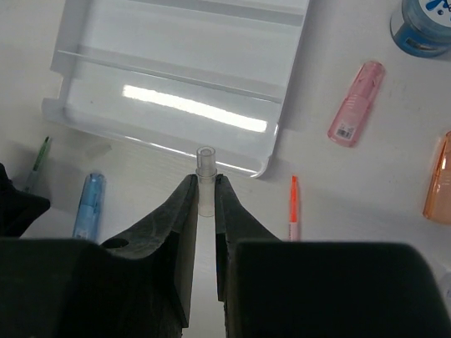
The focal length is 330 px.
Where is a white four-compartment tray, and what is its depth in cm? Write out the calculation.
Location: (187, 52)
Edge pixels: (65, 4), (294, 62)
Size in the image = √((294 − 65)² + (62 − 4)²) = 236 px
Actual size ≈ 26.4 cm
Distance = focal length × actual size ÷ size in the image = 330 × 26.4 ÷ 236 = 36.9 cm
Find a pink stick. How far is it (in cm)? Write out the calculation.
Location: (356, 102)
Edge pixels: (338, 144), (379, 62)
Size in the image = √((379 − 338)² + (144 − 62)²) = 92 px
Actual size ≈ 8.6 cm
Distance = focal length × actual size ÷ size in the image = 330 × 8.6 ÷ 92 = 30.8 cm
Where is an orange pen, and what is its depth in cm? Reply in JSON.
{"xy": [293, 206], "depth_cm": 32.7}
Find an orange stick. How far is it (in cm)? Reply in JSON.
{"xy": [447, 175], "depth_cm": 28.7}
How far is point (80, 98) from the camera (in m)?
0.395
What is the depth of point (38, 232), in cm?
40.6
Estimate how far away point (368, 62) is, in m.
0.311
